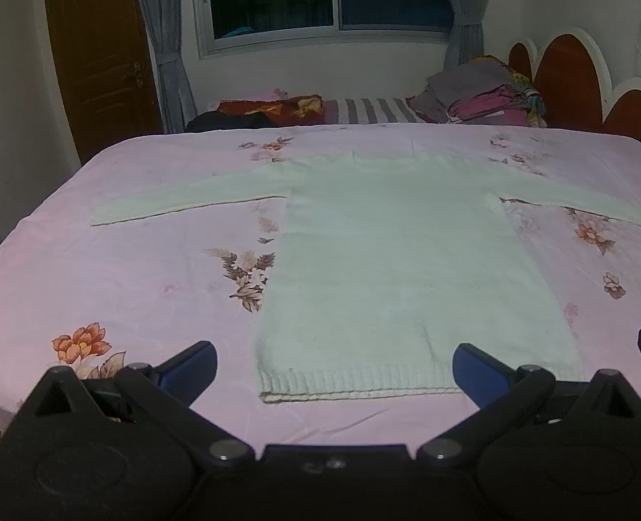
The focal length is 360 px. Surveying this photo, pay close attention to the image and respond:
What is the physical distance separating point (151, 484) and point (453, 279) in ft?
1.189

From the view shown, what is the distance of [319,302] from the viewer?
364 mm

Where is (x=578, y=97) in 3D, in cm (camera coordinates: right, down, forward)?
(117.8, -75.7, 122.5)

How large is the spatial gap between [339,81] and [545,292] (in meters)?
2.071

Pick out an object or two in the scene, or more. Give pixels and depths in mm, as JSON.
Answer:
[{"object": "red headboard", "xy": [579, 75], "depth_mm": 1180}, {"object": "wooden door", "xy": [98, 46], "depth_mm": 1734}, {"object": "pink floral bed sheet", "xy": [141, 280], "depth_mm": 432}, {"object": "pale cream long-sleeved knit sweater", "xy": [394, 260], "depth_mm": 405}]

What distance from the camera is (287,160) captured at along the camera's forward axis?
0.720 m

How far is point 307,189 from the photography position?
574 millimetres

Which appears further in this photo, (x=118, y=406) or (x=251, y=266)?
(x=251, y=266)

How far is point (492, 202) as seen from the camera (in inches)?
19.39

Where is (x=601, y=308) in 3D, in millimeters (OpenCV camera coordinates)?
(303, 53, 303)

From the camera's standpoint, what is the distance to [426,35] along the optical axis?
187.2 cm

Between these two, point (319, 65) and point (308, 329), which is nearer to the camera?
point (308, 329)

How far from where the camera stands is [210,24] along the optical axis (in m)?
1.837

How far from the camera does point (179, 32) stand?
1.761 m

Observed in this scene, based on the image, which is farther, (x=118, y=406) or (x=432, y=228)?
(x=432, y=228)

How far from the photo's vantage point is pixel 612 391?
0.072 m

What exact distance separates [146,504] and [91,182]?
0.870 m

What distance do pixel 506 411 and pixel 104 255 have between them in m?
0.562
